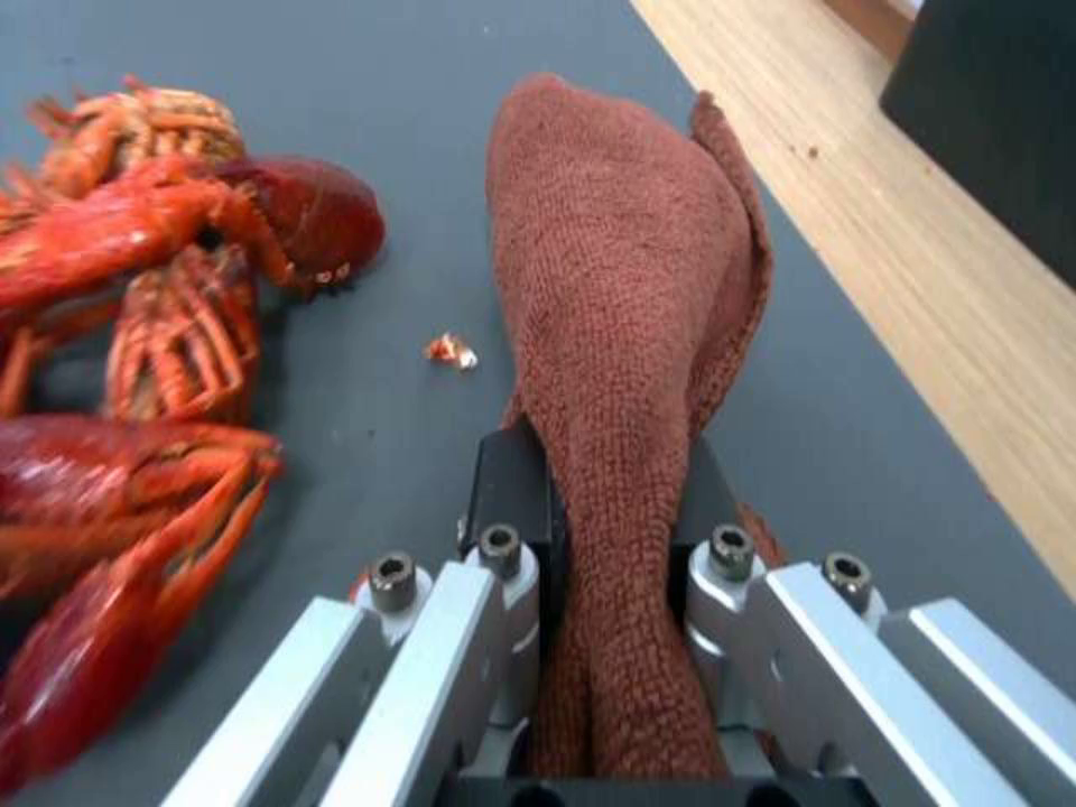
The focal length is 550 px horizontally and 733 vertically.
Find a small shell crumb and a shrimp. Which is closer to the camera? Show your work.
Small shell crumb: at (451, 353), depth: about 17.2 cm
Shrimp: at (136, 335), depth: about 14.3 cm
Comparison: 14.3 < 17.2
Closer: shrimp
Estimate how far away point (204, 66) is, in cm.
21.8
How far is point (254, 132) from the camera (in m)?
0.205
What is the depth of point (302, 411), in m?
0.152
